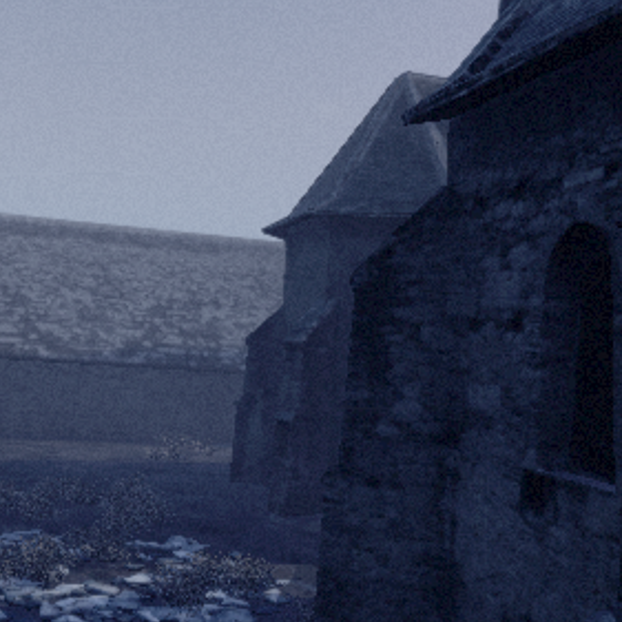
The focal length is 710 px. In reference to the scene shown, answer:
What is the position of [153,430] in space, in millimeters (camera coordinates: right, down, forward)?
(-6184, 4562, 26818)

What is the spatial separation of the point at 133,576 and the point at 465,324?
6.52 metres

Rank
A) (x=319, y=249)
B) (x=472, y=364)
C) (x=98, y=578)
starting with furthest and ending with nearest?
(x=319, y=249) → (x=98, y=578) → (x=472, y=364)

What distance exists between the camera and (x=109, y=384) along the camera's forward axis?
26.2 meters

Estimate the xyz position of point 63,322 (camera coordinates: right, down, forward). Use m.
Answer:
(-9.89, 0.43, 26.73)

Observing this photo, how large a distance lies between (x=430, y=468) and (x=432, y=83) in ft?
46.0

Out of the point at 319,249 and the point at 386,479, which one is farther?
the point at 319,249

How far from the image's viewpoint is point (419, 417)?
32.0 ft

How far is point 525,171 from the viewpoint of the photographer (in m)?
8.76

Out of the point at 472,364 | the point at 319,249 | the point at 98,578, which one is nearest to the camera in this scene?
the point at 472,364

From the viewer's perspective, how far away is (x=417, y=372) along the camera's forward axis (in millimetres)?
9798

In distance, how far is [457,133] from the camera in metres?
10.0

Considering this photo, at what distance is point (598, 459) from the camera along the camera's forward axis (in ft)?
26.3

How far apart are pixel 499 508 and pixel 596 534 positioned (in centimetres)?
139

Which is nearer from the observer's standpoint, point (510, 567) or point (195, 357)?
point (510, 567)

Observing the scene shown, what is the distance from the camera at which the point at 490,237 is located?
30.4 ft

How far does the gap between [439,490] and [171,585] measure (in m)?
4.23

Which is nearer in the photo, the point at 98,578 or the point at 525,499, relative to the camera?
the point at 525,499

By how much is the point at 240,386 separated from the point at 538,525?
68.1 ft

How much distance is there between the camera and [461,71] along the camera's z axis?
9.93 metres

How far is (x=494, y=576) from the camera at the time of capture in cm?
877

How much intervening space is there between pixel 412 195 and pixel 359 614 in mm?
10484

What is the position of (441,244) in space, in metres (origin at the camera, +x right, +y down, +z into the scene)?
(1.60, -0.90, 9.76)
